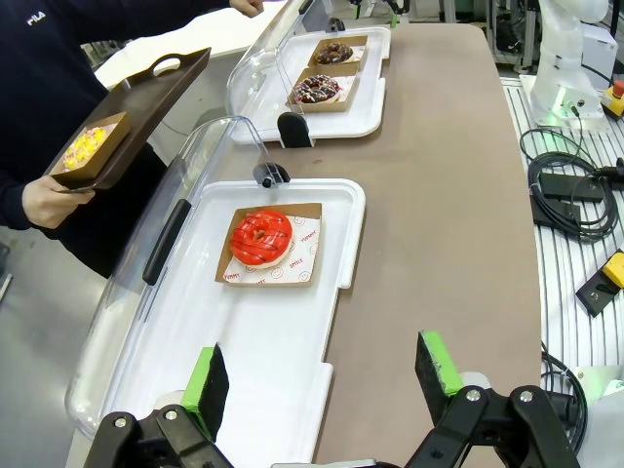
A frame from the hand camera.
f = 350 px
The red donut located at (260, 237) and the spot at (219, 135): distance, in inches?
It's about 6.3 inches.

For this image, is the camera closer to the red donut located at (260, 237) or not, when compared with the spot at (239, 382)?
No.

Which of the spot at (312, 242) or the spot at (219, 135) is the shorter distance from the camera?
It's the spot at (219, 135).

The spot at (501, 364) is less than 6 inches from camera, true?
No.

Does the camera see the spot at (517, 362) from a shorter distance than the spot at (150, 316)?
Yes.

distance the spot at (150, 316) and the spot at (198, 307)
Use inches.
I get 3.5 inches.

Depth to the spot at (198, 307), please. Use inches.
Looks like 19.6 inches.

